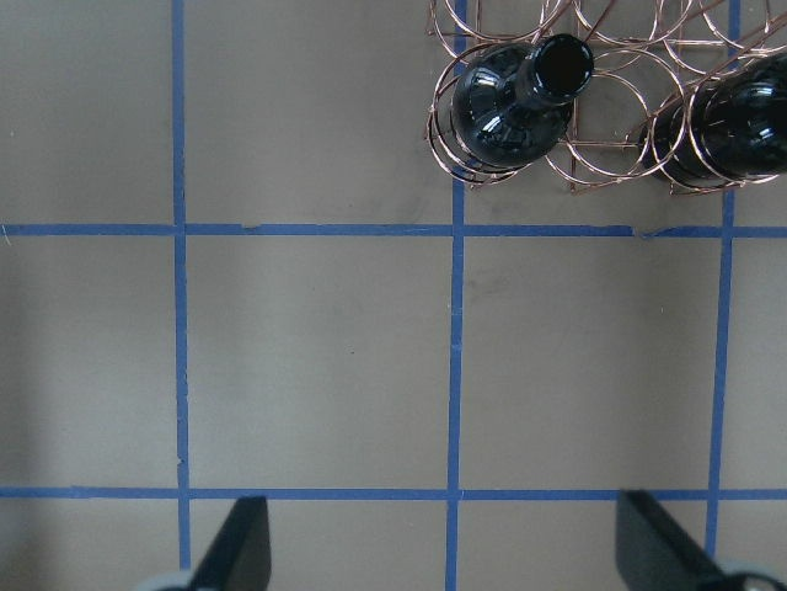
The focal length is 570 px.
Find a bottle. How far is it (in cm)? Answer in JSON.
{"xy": [531, 104], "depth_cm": 26.7}
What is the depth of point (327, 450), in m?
0.516
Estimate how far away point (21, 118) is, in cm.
49.4
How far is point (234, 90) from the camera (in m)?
0.492
